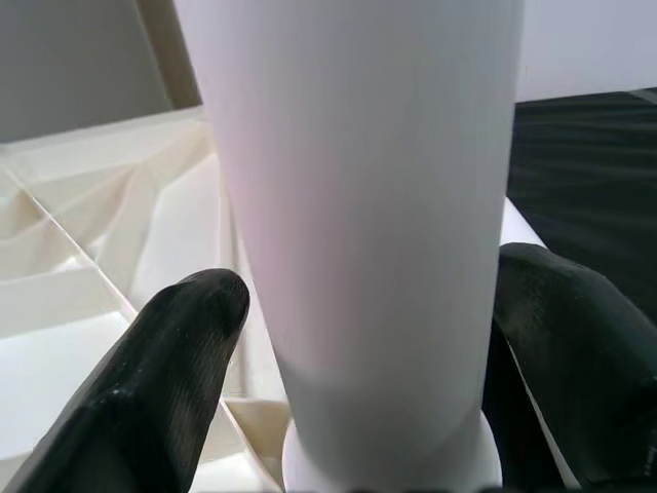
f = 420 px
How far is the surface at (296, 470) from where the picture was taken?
0.087 m
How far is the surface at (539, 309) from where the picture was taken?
0.074 m
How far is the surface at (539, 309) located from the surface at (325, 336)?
0.040 m
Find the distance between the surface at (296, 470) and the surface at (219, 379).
0.028 m
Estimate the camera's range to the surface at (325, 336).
0.062 m
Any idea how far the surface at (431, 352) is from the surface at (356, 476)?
0.033 m
